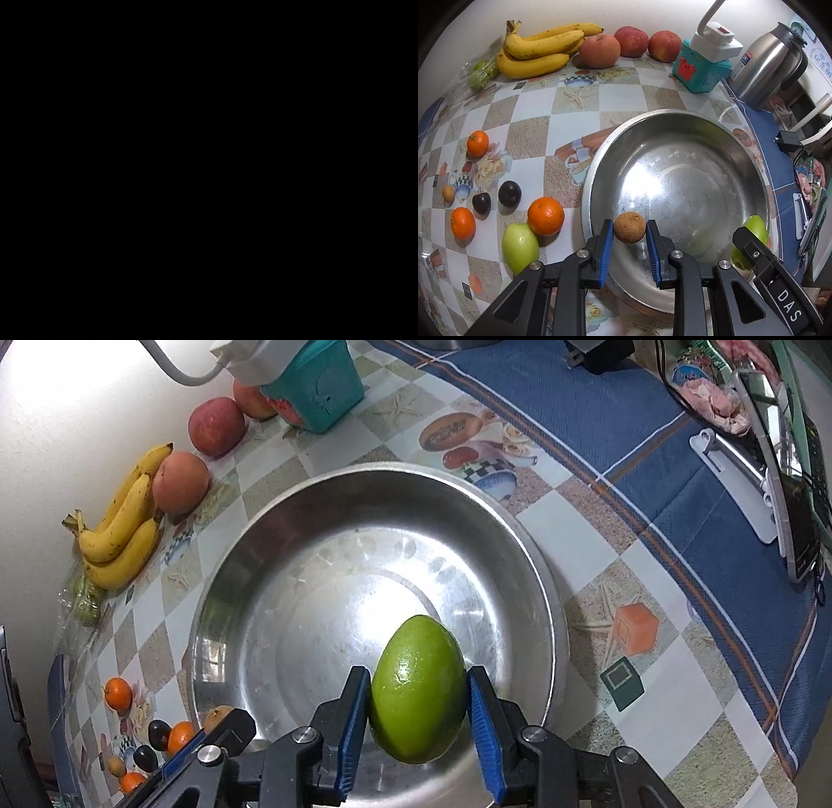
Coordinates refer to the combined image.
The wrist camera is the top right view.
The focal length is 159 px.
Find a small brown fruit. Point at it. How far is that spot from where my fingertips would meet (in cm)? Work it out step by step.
Where the fingertips would meet: at (627, 223), depth ≈ 13.1 cm
Small brown fruit: at (629, 227), depth ≈ 11.6 cm
Forward = object depth - fingertip depth = 11.6 - 13.1 = -1.5 cm
Right of the fingertips ≈ 0.2 cm
Down from the fingertips ≈ -0.1 cm
Straight-line distance = sqrt(forward^2 + right^2 + down^2) = sqrt((-1.5)^2 + 0.2^2 + (-0.1)^2) = 1.5 cm
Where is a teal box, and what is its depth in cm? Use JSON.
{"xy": [698, 69], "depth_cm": 19.4}
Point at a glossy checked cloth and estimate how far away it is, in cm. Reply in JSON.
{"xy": [573, 103], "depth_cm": 19.3}
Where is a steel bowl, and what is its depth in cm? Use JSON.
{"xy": [676, 124], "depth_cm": 18.0}
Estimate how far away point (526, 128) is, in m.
0.172
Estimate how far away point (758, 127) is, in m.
0.256
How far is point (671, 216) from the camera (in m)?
0.166
